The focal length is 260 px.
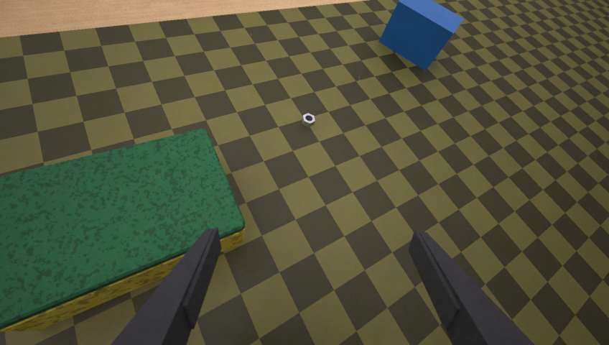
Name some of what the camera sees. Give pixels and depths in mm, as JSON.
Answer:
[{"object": "block", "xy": [419, 30], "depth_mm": 276}, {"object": "nut", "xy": [309, 118], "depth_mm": 224}, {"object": "sponge", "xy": [107, 225], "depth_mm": 123}]

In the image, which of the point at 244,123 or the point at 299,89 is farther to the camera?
the point at 299,89

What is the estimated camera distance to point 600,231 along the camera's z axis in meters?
0.23

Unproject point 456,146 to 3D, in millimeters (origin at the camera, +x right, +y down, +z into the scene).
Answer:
(143, -24, 249)

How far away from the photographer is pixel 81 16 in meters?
1.38

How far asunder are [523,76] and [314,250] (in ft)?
1.20

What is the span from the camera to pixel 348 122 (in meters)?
0.23

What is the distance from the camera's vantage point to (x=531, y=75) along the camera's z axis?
0.35 m

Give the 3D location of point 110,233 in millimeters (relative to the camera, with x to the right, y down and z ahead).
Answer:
(-89, 28, 122)

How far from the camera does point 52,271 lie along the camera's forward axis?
4.34 inches

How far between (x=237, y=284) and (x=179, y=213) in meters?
0.05

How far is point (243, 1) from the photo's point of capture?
175.2cm

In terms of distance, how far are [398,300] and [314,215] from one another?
0.07 metres

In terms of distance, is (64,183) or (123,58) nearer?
(64,183)

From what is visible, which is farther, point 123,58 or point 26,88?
point 123,58

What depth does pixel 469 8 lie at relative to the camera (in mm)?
407

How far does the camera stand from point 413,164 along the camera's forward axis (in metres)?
0.23

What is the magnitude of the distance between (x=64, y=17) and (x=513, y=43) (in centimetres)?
190.8
